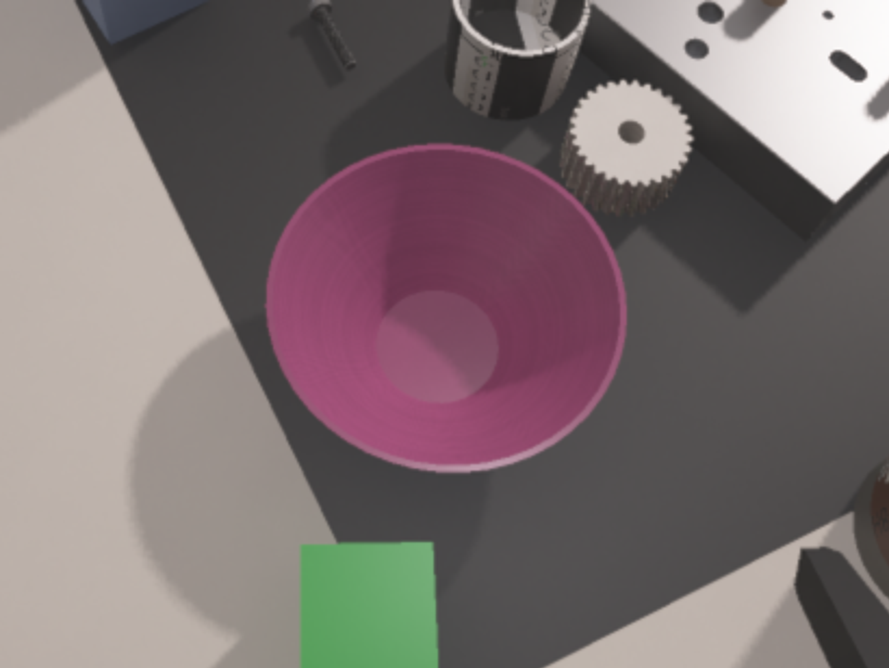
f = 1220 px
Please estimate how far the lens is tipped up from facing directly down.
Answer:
about 25 deg
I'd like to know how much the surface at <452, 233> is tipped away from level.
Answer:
about 47 deg
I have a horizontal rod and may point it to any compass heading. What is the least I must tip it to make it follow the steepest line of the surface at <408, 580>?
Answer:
about 0 deg
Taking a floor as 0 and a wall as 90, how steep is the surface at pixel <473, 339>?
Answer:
about 0 deg
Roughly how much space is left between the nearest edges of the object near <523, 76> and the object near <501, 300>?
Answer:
about 0.041 m
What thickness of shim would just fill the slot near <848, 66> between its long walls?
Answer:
about 0.009 m
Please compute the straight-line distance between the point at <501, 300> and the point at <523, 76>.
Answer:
about 0.084 m
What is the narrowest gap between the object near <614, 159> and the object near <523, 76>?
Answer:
about 0.013 m
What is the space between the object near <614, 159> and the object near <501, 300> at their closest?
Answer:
about 0.029 m
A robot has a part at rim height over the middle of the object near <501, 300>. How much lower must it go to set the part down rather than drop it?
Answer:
about 0.038 m
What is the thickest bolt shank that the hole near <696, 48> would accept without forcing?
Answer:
about 0.010 m
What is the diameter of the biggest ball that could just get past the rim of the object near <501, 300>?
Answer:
about 0.115 m
